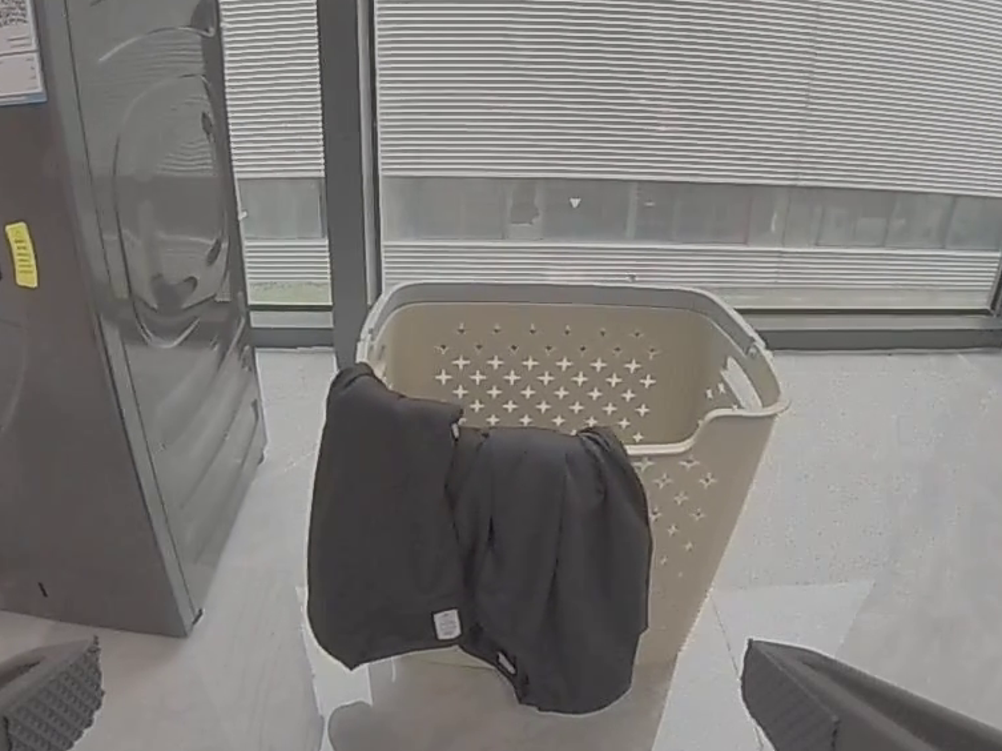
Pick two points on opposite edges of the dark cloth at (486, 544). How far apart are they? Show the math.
Real size ≈ 29.5 cm
Opposite edges: (312, 505), (648, 582)
Size in pixels = √((648 - 312)² + (582 - 505)²) = 345 px
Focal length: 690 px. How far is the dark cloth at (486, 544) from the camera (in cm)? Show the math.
Depth = focal length × real size / size in pixels = 690 × 29.5 / 345 = 59.0 cm
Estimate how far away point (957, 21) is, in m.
1.07
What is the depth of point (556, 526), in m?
0.53
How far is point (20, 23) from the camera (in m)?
0.43
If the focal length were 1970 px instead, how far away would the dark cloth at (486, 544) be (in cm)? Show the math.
Depth = focal length × real size / size in pixels = 1970 × 29.5 / 345 = 168.4 cm
